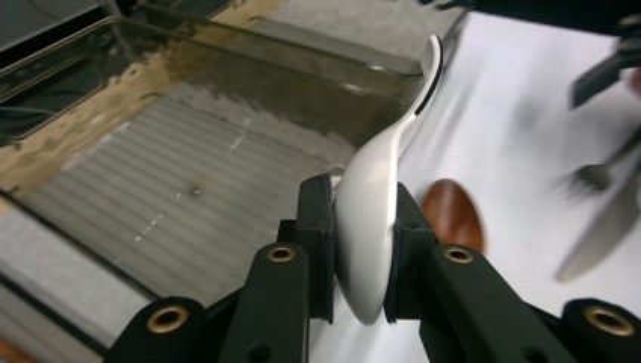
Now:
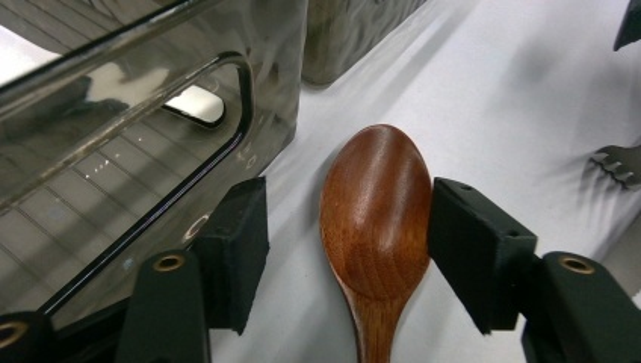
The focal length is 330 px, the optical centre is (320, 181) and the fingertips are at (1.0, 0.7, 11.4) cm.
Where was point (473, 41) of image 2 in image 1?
[482, 106]
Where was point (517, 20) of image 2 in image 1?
[509, 84]
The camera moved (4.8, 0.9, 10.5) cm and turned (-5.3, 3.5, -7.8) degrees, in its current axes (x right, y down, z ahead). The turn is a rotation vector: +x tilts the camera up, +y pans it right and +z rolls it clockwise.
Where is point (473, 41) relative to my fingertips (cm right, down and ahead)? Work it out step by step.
Same point in image 1: (482, 106)
Lens distortion: small
Without the rotation = (482, 106) rotated by (5.3, -3.5, 7.8) degrees = (472, 97)
Parallax in y = 97 - 41 = 56 px
Pixels from centre = 97 - 181 = -84 px
Depth = (focal length * move down - pixels from centre * move ahead) / parallax = (330 * 0.9 - (-84) * 10.5) / 56 = (297 - (-882)) / 56 = 1179 / 56 = 21.1 cm
Right of the camera: about 9.9 cm
Down from the camera: about -9.1 cm
Offset = (right, down, depth) - fingertips = (9.9, -9.1, 21.1) - (1.0, 0.7, 11.4) = (8.9, -9.8, 9.7) cm
Is that point where the fingertips would close? no
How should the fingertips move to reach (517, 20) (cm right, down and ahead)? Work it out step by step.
Same point in image 1: (509, 84)
Lens distortion: small
Without the rotation = (509, 84) rotated by (5.3, -3.5, 7.8) degrees = (501, 79)
Parallax in y = 79 - 20 = 59 px
Pixels from centre = 79 - 181 = -102 px
Depth = (focal length * move down - pixels from centre * move ahead) / parallax = (330 * 0.9 - (-102) * 10.5) / 59 = (297 - (-1071)) / 59 = 1368 / 59 = 23.2 cm
Right of the camera: about 14.1 cm
Down from the camera: about -11.5 cm
Offset = (right, down, depth) - fingertips = (14.1, -11.5, 23.2) - (1.0, 0.7, 11.4) = (13.1, -12.2, 11.8) cm
Is that point where the fingertips would close? no
